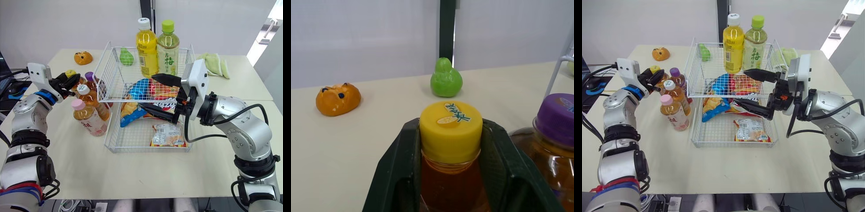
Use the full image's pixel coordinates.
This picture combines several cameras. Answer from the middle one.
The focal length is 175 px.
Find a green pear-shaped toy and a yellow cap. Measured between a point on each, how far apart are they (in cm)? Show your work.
Green pear-shaped toy: at (445, 78), depth: about 38.3 cm
Yellow cap: at (451, 129), depth: about 7.7 cm
Difference across the image: about 7.3 cm
Depth difference = 38.3 - 7.7 = 30.6 cm
Total distance = sqrt(difference across the image^2 + depth difference^2) = sqrt(7.3^2 + 30.6^2) = 31.5 cm
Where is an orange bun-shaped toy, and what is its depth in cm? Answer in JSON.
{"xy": [338, 98], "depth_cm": 33.2}
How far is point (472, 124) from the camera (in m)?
0.080
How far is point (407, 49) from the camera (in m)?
0.620
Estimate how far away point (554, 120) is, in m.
0.076
